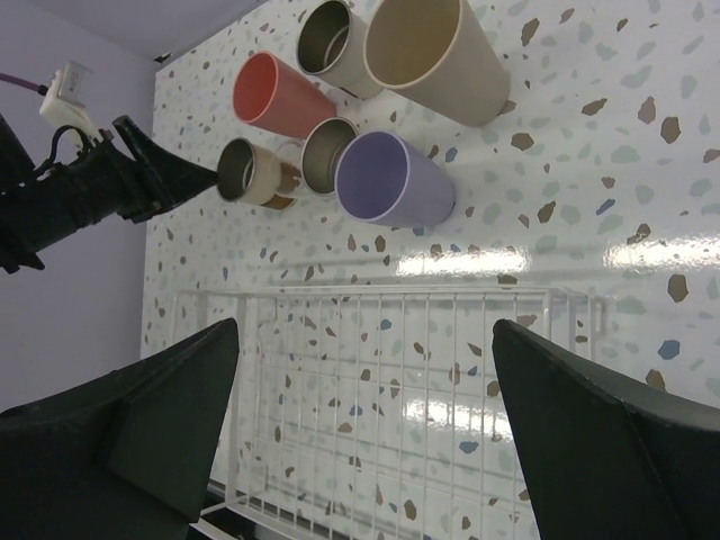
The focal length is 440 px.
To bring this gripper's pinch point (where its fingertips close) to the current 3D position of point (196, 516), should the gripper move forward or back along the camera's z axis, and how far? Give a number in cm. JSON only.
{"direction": "back", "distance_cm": 3.4}

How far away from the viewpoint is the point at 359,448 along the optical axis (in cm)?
48.5

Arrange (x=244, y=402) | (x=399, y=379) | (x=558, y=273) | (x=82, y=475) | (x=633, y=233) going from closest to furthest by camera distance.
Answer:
(x=82, y=475) < (x=633, y=233) < (x=558, y=273) < (x=399, y=379) < (x=244, y=402)

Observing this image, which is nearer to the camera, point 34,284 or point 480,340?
point 480,340

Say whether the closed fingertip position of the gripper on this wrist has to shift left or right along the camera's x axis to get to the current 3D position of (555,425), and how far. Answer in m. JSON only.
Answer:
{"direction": "right", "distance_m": 0.043}

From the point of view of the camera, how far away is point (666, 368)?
321 mm

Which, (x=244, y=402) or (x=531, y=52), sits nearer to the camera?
(x=531, y=52)

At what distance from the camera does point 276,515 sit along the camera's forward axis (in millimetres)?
555

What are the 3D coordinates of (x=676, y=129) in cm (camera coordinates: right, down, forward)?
(23.0, -11.0, 32.7)

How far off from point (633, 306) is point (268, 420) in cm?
44.4

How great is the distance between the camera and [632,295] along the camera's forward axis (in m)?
0.337

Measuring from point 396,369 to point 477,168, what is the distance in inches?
8.59

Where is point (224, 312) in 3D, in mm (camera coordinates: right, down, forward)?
(-213, 52, 653)

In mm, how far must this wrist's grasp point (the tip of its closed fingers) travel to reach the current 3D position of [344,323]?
364

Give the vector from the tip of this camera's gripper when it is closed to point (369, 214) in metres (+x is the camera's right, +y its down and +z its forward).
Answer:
(0.002, -0.073, 0.244)

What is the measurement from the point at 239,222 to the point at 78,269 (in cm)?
34.1

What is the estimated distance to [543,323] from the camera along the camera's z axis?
1.231 ft

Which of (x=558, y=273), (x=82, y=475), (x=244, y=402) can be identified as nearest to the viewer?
(x=82, y=475)

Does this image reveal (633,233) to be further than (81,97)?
No

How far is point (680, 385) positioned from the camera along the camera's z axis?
315 millimetres

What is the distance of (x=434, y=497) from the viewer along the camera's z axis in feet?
1.397

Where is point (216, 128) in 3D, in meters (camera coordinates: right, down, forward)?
(-0.242, -0.235, 0.699)

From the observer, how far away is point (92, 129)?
42.6 cm

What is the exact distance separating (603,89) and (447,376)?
28.4 cm

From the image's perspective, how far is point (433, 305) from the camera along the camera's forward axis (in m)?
0.442

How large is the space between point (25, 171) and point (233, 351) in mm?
365

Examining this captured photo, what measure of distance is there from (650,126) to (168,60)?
83.9 cm
